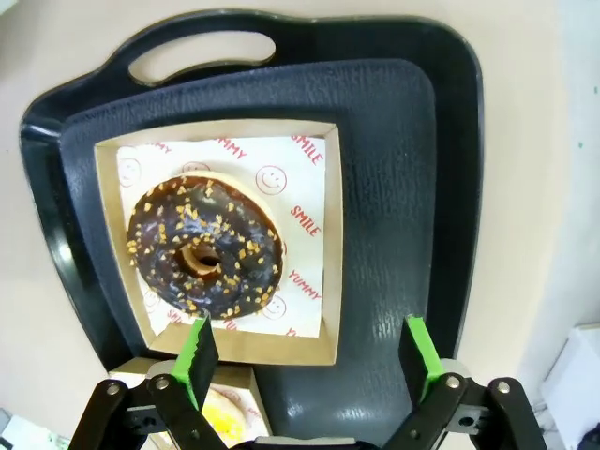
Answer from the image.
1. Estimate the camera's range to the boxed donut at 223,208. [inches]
6.6 inches, roughly.
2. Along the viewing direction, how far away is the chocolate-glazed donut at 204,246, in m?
About 0.178 meters.
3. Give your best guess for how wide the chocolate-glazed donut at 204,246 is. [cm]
I'd put it at 9.0 centimeters.
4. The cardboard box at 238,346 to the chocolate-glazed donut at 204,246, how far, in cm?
Best guess: 8.1 centimeters.
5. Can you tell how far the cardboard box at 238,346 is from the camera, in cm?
Depth: 21.8 centimeters.
